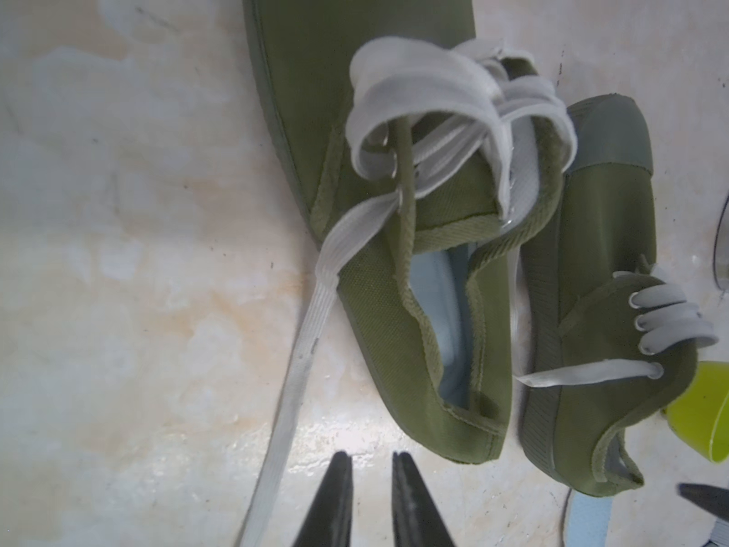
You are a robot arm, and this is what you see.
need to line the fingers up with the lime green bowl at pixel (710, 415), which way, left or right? right
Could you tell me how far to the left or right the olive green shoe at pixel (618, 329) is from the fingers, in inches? right: 5.7 inches
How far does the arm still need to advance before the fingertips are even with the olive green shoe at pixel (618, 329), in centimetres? 8.0 centimetres
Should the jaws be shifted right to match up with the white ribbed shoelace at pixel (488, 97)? yes
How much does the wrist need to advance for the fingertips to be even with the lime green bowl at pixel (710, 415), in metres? 0.164 metres
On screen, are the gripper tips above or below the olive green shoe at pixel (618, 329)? below
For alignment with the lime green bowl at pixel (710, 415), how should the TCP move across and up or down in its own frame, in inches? right: 14.4 inches, down: 6.6 inches
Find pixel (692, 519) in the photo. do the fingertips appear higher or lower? higher
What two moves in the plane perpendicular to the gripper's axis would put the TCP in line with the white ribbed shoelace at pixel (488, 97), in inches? right: 1.4 inches, up: 3.7 inches
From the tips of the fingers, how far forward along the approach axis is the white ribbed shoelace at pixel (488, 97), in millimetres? 36 millimetres
